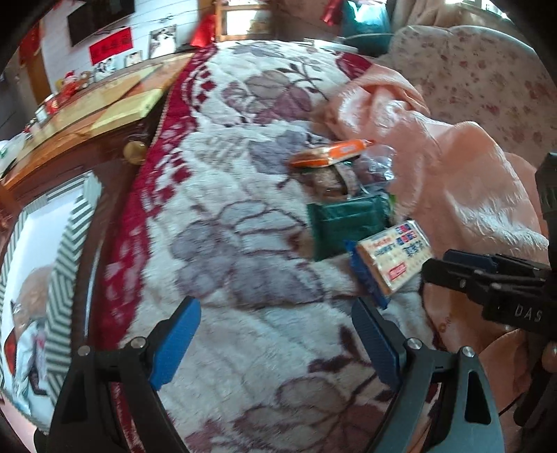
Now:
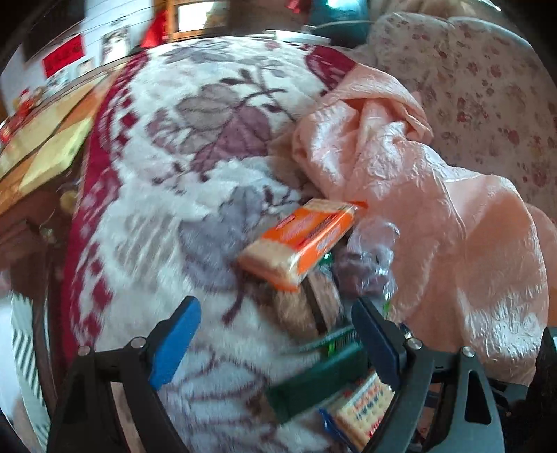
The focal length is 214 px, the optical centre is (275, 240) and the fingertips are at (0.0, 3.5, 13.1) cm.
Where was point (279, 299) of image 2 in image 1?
[316, 175]
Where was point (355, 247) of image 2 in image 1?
[366, 156]
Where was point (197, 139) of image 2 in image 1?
[259, 104]
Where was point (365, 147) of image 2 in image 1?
[375, 111]
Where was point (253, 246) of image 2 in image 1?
[300, 152]
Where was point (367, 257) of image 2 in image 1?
[373, 161]
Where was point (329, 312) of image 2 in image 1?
[350, 183]
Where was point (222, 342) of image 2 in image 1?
[274, 199]
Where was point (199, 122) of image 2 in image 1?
[261, 93]
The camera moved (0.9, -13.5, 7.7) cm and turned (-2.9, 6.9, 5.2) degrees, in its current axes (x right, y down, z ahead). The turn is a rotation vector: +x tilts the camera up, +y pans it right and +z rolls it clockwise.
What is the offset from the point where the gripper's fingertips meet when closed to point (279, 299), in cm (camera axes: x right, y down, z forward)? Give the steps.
Same point in image 1: (316, 175)
Lens distortion: small
With the camera's turn undone = (316, 175) rotated by (2.9, -6.9, -5.2) degrees = (284, 162)
Parallax in y = 162 - 299 = -137 px
Pixels from centre = 162 - 240 = -78 px
Depth = (focal length * move down - pixels from centre * move ahead) / parallax = (214 * (-13.5) - (-78) * 7.7) / (-137) = (-2889 - (-600.6)) / (-137) = -2288.4 / (-137) = 16.7 cm
Right of the camera = (x - centre x) * depth / focal length = (279 - 275) * 16.7 / 214 = 0.3 cm
Down from the camera = (y - centre y) * depth / focal length = (299 - 240) * 16.7 / 214 = 4.6 cm
Offset = (right, down, depth) - fingertips = (0.3, 4.6, 16.7) - (0.0, 3.5, 13.1) = (0.3, 1.1, 3.6) cm
Would closing now pinch that exact spot? no
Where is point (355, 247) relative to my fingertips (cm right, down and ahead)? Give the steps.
Same point in image 1: (366, 156)
Lens distortion: too large to triangulate
Depth by eye: about 17.2 cm
Right of the camera: about 6.8 cm
Down from the camera: about 0.6 cm
Offset = (right, down, depth) - fingertips = (6.8, 0.6, 17.2) - (0.0, 3.5, 13.1) = (6.8, -2.9, 4.1) cm
Would closing now pinch that exact spot? no
